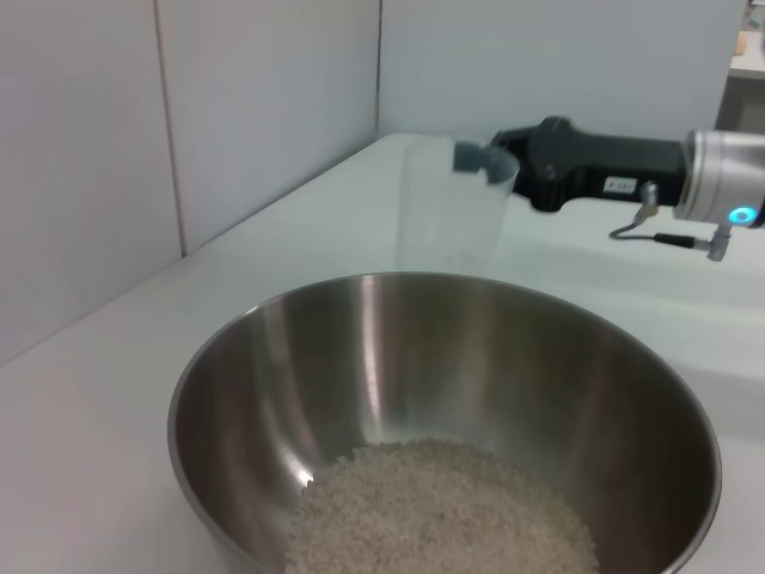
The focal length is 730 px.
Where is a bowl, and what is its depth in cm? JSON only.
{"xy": [622, 396], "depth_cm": 34.4}
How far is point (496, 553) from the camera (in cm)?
34.2
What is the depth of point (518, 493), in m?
0.372
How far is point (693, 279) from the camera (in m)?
0.586
